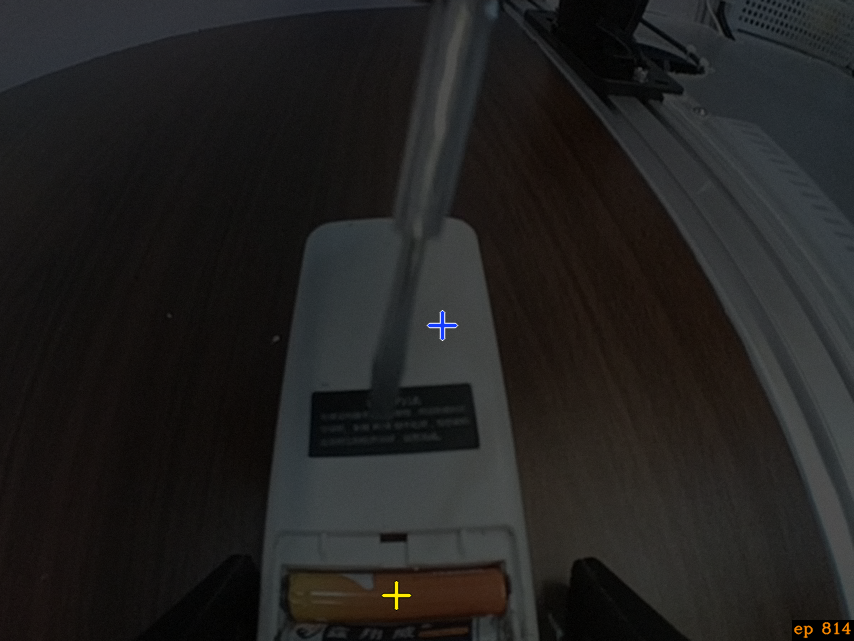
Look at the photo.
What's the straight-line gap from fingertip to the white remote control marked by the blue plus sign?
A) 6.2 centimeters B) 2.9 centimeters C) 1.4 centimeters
A) 6.2 centimeters

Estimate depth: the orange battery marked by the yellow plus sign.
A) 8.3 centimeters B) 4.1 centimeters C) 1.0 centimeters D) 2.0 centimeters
A) 8.3 centimeters

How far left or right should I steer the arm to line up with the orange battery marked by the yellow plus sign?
Left by 0.3 centimeters

